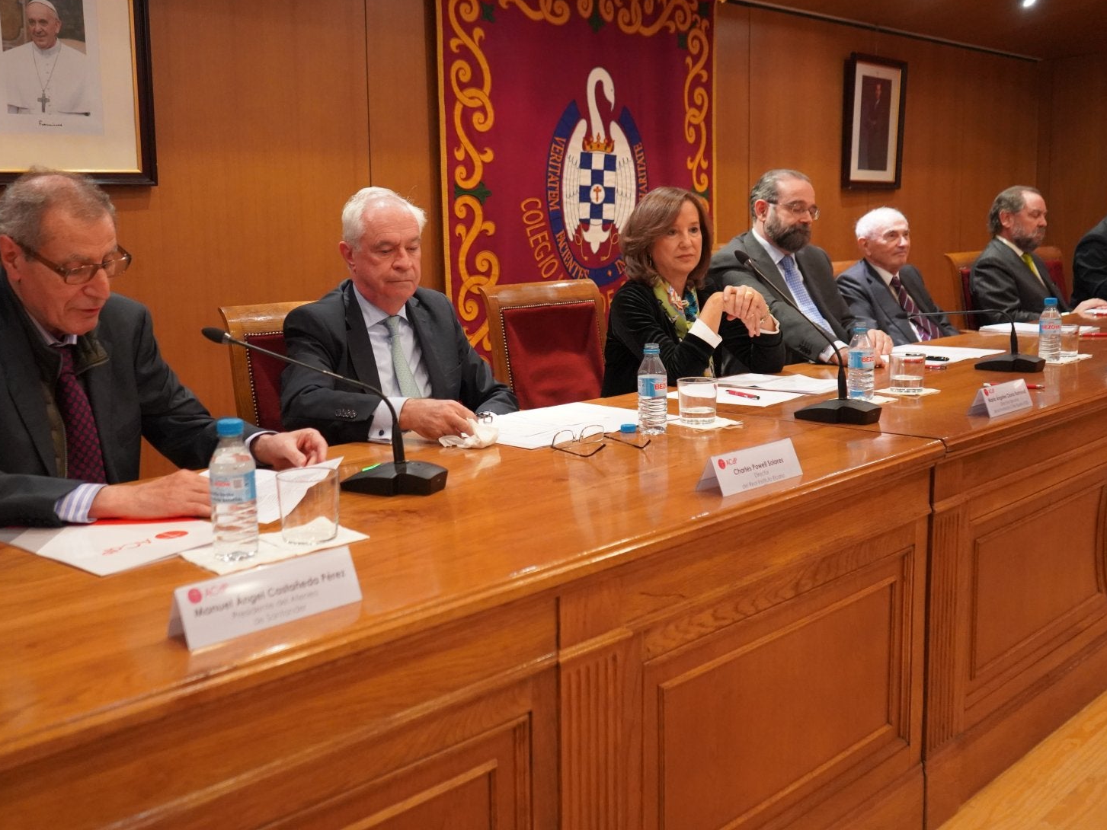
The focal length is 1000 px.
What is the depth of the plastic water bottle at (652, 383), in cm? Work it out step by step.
Edge pixels: (652, 342), (652, 434)
Physical size: about 17.7 cm
Apparent size = 434 - 342 = 92 px
Distance from the camera = focal length * physical size / apparent size = 1000 * 17.7 / 92 = 192.4 cm
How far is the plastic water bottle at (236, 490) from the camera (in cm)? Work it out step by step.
Edge pixels: (230, 417), (236, 561)
Physical size: about 17.3 cm
Apparent size = sqrt((236 - 230)^2 + (561 - 417)^2) = 144 px
Distance from the camera = focal length * physical size / apparent size = 1000 * 17.3 / 144 = 120.1 cm
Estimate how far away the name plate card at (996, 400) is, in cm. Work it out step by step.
Edge pixels: (968, 411), (1032, 402)
Physical size: about 13.0 cm
Apparent size = sqrt((1032 - 968)^2 + (411 - 402)^2) = 65 px
Distance from the camera = focal length * physical size / apparent size = 1000 * 13.0 / 65 = 200.0 cm
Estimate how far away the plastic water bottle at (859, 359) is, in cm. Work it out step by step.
Edge pixels: (862, 327), (861, 399)
Physical size: about 16.0 cm
Apparent size = sqrt((862 - 861)^2 + (399 - 327)^2) = 72 px
Distance from the camera = focal length * physical size / apparent size = 1000 * 16.0 / 72 = 222.2 cm
